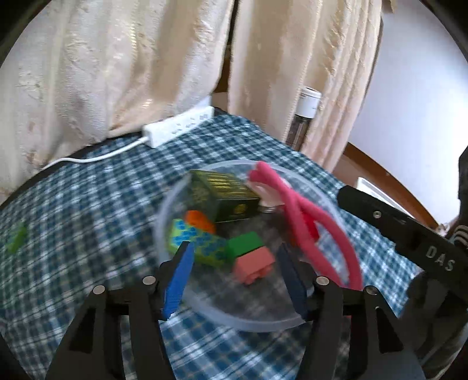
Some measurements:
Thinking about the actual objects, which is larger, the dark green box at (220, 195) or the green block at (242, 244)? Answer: dark green box
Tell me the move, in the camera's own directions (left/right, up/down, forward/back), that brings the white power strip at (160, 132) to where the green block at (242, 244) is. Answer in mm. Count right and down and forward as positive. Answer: [154, 174, -147]
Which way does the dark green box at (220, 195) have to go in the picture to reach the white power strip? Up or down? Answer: up
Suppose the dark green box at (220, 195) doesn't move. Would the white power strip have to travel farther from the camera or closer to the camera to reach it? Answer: closer
